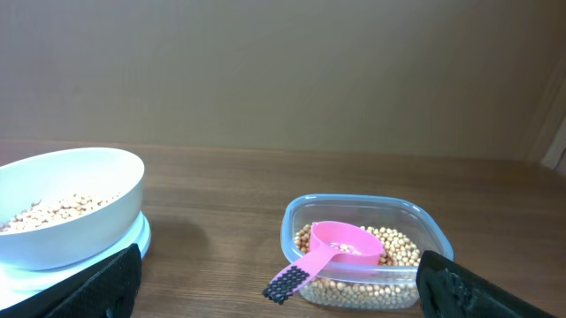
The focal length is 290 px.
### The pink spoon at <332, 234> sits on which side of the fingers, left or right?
Looks like right.

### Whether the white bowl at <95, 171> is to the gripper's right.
No.

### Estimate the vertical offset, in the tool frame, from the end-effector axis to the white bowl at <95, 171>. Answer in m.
You'd move 0.099 m down.

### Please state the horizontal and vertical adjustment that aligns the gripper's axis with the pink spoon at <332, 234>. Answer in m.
Shift 0.058 m to the right and 0.141 m down.

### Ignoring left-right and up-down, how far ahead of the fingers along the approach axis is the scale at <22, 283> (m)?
0.115 m more.

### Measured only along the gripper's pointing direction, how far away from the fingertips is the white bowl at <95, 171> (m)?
0.258 m or so.

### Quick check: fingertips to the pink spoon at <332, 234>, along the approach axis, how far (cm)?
Close to 18.7 cm.

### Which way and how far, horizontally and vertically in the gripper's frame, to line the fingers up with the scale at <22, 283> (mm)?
Aligning the claw with the scale at <22, 283> in the tool frame takes 235 mm to the left and 140 mm down.

